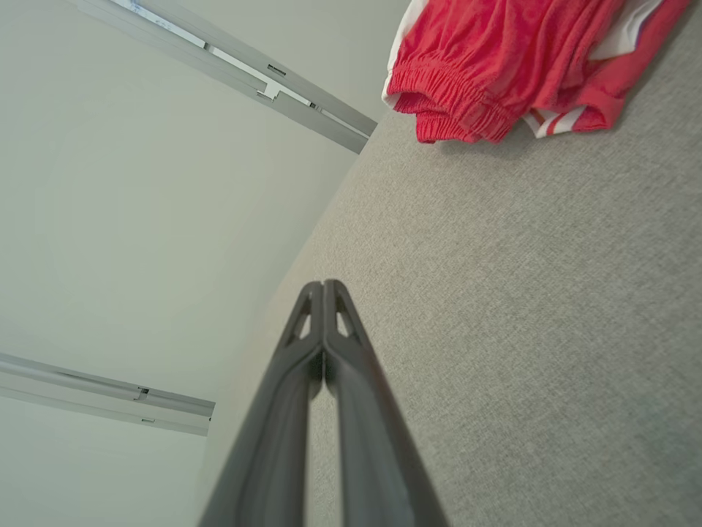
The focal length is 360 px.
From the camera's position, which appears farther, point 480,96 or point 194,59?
point 194,59

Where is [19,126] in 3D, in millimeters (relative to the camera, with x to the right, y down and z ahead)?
(-657, -272, 627)

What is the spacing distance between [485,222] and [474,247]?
0.053 ft

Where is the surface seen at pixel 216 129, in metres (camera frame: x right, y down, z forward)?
(-0.273, -0.272, 0.699)

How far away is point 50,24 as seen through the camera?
548 millimetres

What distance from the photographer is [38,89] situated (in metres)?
0.599

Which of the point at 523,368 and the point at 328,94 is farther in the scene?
the point at 328,94

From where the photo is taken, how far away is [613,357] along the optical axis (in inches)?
5.96

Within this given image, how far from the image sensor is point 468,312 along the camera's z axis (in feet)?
0.695

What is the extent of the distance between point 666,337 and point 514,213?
9.1cm

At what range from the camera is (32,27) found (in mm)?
544

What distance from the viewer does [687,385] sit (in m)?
0.132

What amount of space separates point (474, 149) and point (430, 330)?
0.410 feet

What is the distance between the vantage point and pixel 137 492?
968 mm

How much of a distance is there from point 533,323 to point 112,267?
3.112 ft

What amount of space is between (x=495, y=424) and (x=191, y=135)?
73.2 centimetres

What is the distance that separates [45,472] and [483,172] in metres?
1.255

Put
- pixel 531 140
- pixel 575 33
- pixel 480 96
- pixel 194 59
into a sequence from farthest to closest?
pixel 194 59
pixel 531 140
pixel 480 96
pixel 575 33

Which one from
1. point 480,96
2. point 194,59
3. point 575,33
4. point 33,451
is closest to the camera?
point 575,33

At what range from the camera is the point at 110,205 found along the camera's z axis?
750mm

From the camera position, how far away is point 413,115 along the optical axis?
0.354 meters

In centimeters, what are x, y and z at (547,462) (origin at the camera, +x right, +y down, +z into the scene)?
(8.3, 8.5, 16.0)

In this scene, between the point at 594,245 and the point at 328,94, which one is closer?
the point at 594,245
